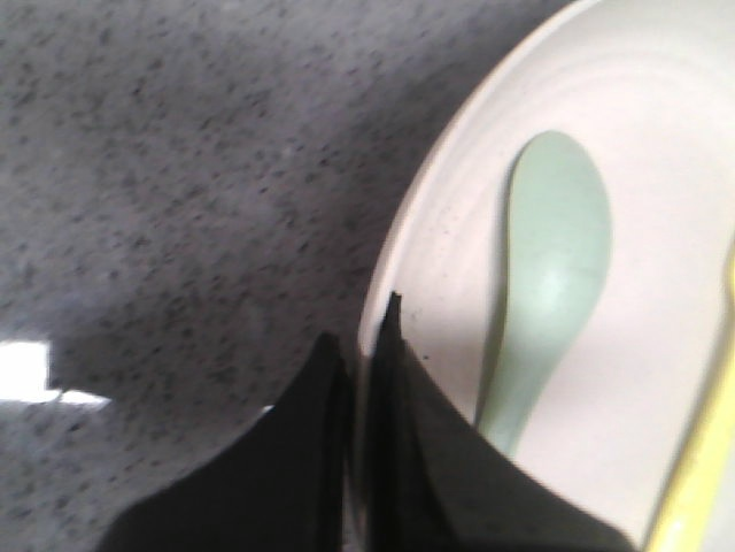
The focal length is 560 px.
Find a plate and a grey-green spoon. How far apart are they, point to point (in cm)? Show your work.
Plate: at (632, 77), depth ≈ 16.8 cm
Grey-green spoon: at (559, 232), depth ≈ 16.8 cm
Gap across the image ≈ 5.0 cm
Depth gap = 16.8 − 16.8 = 0.0 cm
Distance = √(gap across the image² + depth gap²) = √(5.0² + 0.0²) = 5.0 cm
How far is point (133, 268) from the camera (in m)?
0.16
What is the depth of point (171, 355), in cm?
16.3
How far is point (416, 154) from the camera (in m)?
0.18
